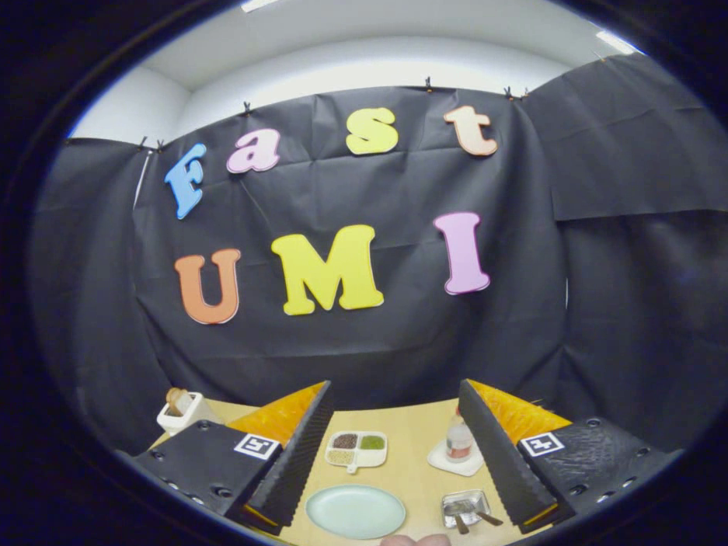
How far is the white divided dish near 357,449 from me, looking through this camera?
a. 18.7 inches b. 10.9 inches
a
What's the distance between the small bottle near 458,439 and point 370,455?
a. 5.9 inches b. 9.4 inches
b
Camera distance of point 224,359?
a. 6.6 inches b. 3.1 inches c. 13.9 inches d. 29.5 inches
d
